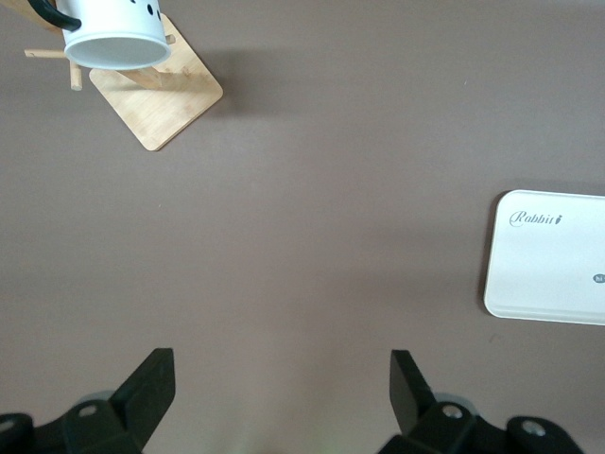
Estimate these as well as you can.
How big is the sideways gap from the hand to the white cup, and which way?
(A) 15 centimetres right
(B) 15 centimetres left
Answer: (B)
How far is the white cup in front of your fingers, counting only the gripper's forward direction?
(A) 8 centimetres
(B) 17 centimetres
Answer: (B)
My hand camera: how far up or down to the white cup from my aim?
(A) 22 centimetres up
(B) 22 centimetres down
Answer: (A)
